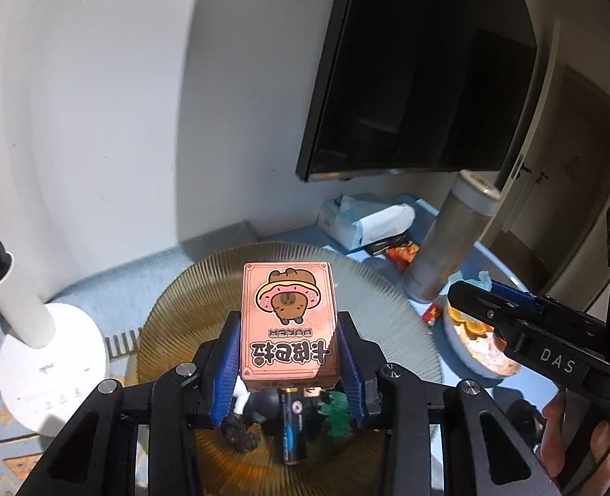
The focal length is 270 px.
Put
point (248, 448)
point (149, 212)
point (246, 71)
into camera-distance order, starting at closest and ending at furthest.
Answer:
point (248, 448), point (246, 71), point (149, 212)

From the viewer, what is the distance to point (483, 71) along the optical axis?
320 millimetres

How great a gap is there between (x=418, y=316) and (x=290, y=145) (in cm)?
25.6

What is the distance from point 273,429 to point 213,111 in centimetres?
31.1

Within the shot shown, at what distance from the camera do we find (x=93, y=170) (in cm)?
19.5

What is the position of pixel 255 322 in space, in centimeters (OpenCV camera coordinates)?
(-2.1, 3.1, 11.0)

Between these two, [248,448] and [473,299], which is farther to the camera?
[248,448]

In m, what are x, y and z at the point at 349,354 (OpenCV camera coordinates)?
(0.016, 0.038, 0.091)

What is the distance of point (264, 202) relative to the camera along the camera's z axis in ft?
1.222

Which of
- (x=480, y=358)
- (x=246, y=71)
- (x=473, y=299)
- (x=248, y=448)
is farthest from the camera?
(x=480, y=358)

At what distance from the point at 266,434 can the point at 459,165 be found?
1.796 ft

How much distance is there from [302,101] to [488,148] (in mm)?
542

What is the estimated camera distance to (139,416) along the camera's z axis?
5.9 cm

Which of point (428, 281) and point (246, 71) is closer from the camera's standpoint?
point (246, 71)

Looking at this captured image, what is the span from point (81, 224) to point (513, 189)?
75.59 inches

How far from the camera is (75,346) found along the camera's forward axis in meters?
0.186

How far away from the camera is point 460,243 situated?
0.320m

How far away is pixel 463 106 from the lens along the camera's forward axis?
1.118ft

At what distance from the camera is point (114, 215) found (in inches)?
9.38

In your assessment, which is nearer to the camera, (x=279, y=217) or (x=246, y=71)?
(x=246, y=71)

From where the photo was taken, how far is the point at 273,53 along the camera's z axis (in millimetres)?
235

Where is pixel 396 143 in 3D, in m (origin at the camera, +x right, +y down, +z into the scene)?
(0.109, -0.121, 0.288)

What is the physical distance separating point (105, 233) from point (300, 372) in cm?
27.0
